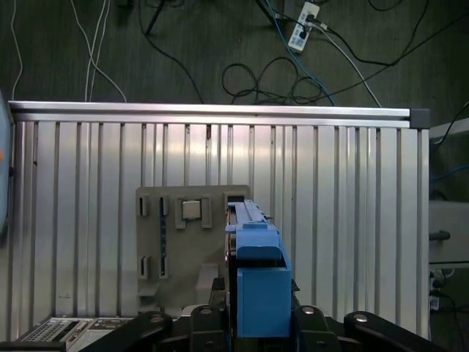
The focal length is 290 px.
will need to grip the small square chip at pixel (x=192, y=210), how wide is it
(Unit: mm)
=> ~32 mm
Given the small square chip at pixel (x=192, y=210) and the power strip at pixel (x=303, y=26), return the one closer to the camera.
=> the small square chip
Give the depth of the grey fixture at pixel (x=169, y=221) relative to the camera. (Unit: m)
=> ~0.523 m
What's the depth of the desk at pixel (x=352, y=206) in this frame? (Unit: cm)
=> ~54.3 cm
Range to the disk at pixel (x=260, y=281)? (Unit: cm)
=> ~11.2 cm
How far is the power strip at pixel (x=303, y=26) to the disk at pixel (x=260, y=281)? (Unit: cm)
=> ~151.3 cm
